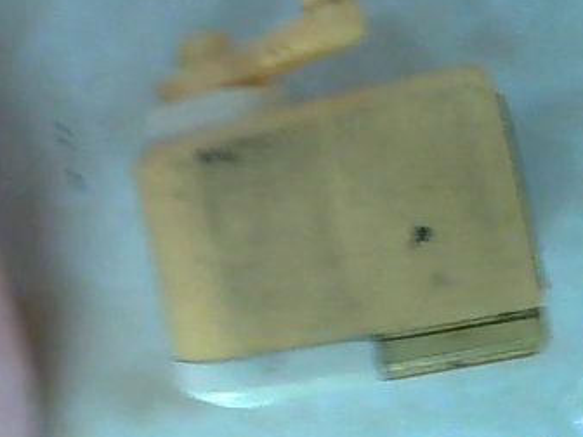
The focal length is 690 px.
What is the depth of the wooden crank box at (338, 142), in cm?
14.6
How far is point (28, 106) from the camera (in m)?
0.204
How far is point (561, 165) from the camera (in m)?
0.172
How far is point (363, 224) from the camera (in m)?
0.136
